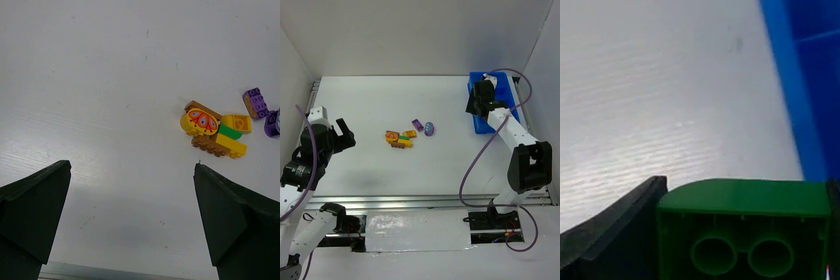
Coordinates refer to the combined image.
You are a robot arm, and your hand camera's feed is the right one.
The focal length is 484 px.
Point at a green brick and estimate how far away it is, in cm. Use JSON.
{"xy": [743, 267], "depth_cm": 13.0}
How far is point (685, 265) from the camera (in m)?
0.13
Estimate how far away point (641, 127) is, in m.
0.30
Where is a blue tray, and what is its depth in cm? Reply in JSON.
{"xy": [778, 58], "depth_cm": 21.3}
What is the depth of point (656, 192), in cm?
13.4
